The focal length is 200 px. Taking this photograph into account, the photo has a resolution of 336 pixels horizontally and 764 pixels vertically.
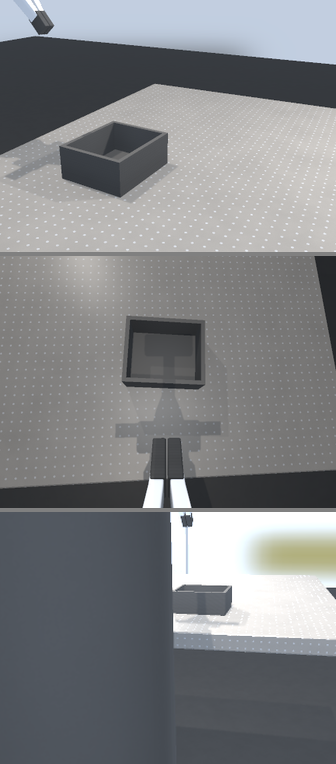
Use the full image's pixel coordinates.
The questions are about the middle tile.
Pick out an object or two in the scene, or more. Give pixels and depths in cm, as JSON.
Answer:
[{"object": "tray", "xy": [164, 353], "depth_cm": 30.9}]

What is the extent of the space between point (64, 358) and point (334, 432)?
43.0cm

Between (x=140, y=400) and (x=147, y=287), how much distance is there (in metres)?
0.19

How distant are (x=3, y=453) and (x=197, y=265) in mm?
415

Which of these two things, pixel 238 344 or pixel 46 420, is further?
pixel 238 344

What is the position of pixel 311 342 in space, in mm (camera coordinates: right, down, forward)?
(241, -65, 332)

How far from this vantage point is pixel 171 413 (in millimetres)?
296

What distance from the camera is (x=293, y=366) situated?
322mm

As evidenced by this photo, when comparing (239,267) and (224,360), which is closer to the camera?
(224,360)

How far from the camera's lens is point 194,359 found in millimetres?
310

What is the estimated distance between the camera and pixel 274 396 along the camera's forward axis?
0.31 metres

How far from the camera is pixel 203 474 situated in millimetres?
284

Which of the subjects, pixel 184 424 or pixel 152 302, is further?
pixel 152 302

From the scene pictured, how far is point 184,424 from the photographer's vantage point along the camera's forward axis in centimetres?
29.5

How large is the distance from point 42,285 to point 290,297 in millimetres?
416

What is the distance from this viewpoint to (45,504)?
0.86 m

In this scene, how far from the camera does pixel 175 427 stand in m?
0.29

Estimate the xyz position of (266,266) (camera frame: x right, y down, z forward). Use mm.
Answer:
(174, -206, 353)
